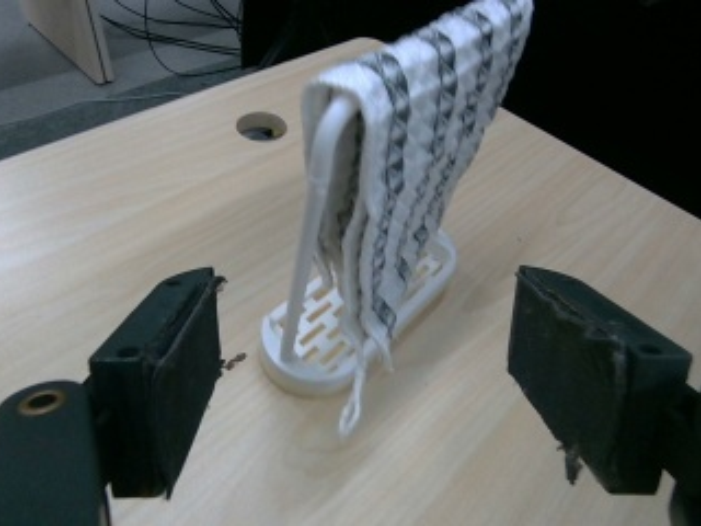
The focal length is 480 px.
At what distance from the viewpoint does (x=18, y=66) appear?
1.54m

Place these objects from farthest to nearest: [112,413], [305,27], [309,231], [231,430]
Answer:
[305,27] → [231,430] → [309,231] → [112,413]

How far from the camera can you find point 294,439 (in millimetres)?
267

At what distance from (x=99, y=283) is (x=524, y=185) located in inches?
14.80

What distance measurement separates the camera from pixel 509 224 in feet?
1.38

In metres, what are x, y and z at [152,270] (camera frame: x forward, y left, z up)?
(0.325, 0.139, -0.005)

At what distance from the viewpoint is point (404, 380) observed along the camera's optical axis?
0.30 m

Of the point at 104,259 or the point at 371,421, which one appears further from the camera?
the point at 104,259

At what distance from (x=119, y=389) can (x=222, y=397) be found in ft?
0.74

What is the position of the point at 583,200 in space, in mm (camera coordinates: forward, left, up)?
(458, -219, 59)

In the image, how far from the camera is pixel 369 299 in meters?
0.21

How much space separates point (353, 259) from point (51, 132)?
150.3 cm

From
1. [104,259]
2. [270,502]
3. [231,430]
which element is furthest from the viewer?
[104,259]

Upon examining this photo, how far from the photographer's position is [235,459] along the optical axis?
9.99 inches

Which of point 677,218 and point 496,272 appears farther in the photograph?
point 677,218

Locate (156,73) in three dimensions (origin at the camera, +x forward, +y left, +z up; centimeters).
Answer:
(161.8, 68.0, 66.4)

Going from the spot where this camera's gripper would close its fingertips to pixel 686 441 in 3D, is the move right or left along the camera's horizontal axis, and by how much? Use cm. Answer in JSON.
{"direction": "right", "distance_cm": 3.9}

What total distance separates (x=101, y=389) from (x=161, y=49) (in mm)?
1953

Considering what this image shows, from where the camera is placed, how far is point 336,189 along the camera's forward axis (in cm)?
17.8

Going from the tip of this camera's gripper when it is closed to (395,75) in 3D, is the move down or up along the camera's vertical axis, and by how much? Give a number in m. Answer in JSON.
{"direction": "up", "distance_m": 0.068}

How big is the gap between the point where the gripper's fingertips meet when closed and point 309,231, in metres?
0.08

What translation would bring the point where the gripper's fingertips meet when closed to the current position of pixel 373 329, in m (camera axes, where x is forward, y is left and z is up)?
(0.109, -0.006, -0.025)

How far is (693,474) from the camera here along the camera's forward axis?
0.06 meters

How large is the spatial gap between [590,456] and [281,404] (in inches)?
8.84

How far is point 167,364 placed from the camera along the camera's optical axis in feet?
0.23

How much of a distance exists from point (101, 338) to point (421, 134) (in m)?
0.23

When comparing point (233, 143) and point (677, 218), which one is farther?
point (677, 218)
